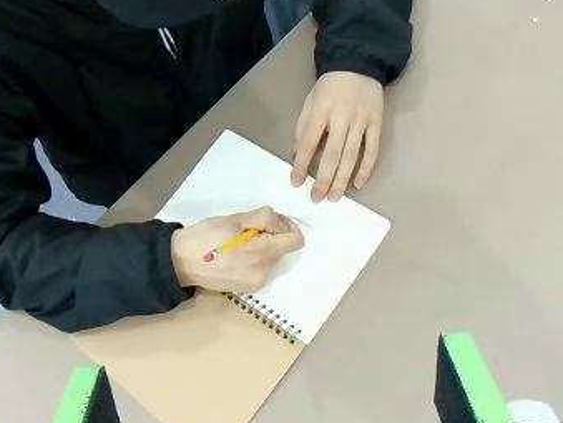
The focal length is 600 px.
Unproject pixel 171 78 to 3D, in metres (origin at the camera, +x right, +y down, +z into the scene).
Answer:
(-0.124, -0.151, 0.665)

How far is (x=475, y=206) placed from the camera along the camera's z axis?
566mm

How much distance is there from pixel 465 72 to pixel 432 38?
0.189ft

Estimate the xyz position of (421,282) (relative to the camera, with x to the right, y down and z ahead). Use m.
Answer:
(0.130, 0.067, 0.549)

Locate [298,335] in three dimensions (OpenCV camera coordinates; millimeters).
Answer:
(16, 115, 546)

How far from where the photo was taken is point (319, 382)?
1.742 feet

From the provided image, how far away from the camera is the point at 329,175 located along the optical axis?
1.901 ft

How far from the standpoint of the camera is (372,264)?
0.564 metres

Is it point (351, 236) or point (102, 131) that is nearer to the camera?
point (351, 236)

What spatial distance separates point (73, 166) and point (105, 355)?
283 millimetres

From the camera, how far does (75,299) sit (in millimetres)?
551

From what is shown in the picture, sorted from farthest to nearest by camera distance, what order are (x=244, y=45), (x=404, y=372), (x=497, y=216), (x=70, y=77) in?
(x=244, y=45) → (x=70, y=77) → (x=497, y=216) → (x=404, y=372)

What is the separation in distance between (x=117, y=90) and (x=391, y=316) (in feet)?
1.224

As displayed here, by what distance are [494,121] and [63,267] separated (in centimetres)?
45.5

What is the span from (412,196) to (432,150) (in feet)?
0.181

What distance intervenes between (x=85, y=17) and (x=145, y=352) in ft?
1.117

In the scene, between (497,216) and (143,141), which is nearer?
(497,216)

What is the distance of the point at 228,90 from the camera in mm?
674

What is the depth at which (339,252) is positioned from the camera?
0.572 m

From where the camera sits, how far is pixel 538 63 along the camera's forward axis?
611mm

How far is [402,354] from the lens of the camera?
527 mm

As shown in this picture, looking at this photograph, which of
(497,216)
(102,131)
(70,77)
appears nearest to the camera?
(497,216)

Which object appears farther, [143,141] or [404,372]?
[143,141]
